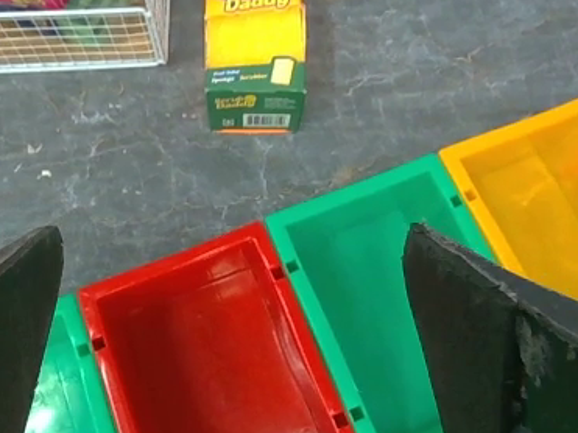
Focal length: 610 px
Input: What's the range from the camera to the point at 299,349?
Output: The distance from the camera to the point at 299,349 is 35.9 centimetres.
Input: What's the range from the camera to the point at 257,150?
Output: The distance from the camera to the point at 257,150 is 47.6 centimetres.
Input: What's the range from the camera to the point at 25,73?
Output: The distance from the camera to the point at 25,73 is 48.2 centimetres.
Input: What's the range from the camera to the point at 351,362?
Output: The distance from the camera to the point at 351,362 is 43.1 centimetres.
